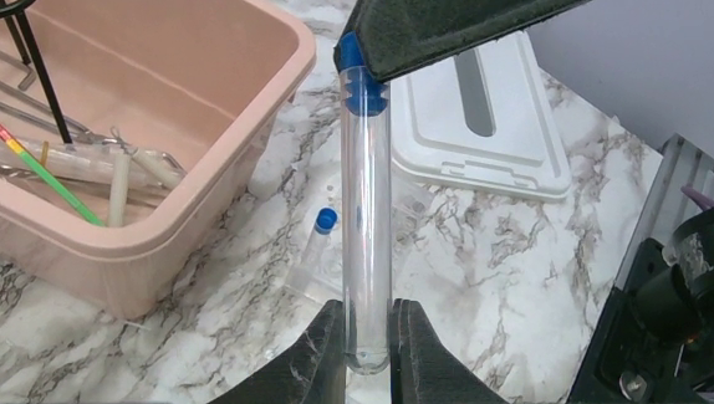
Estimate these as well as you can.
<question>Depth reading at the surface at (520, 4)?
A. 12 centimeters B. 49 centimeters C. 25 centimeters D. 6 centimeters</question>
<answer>A.</answer>
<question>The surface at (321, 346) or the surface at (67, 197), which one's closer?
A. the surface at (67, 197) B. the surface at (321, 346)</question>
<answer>B.</answer>
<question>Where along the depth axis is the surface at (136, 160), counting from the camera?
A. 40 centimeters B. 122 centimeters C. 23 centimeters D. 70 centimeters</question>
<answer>A.</answer>
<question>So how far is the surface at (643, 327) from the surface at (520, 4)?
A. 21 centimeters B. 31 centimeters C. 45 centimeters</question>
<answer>C.</answer>
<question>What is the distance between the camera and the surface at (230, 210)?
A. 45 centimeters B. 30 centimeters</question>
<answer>A.</answer>
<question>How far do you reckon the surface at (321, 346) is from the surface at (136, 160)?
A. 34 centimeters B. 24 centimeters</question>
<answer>A.</answer>
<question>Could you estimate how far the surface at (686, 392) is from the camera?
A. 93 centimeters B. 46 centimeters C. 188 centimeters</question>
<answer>B.</answer>
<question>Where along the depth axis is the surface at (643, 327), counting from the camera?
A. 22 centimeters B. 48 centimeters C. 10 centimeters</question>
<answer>B.</answer>
